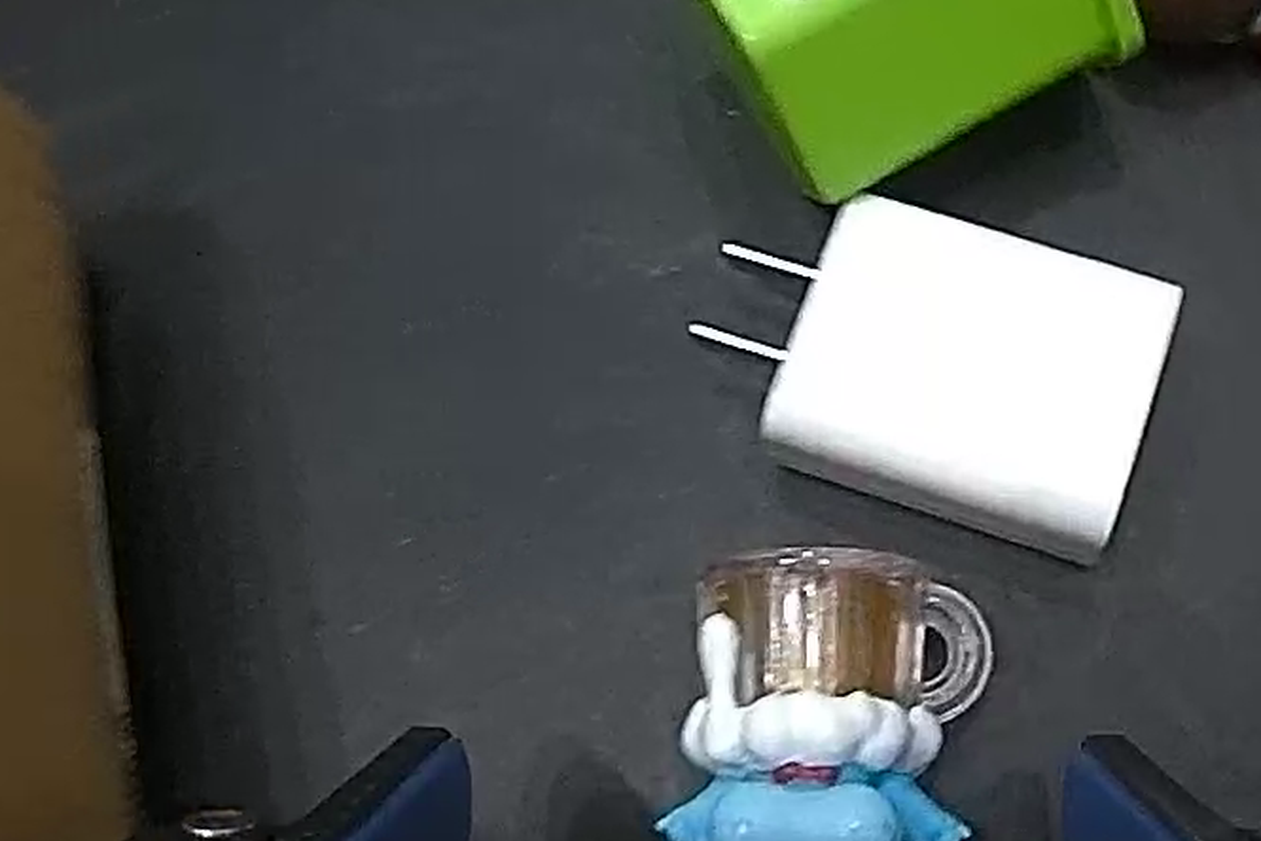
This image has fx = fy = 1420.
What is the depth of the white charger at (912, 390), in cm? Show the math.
True size ~ 3.6 cm
Edge pixels: (880, 494), (966, 221)
Size in the image = sqrt((966 - 880)**2 + (494 - 221)**2) = 286 px
Distance = focal length * true size / size in the image = 1420 * 3.6 / 286 = 17.9 cm
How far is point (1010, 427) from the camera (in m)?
0.169
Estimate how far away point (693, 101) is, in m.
0.209
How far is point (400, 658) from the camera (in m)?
0.189
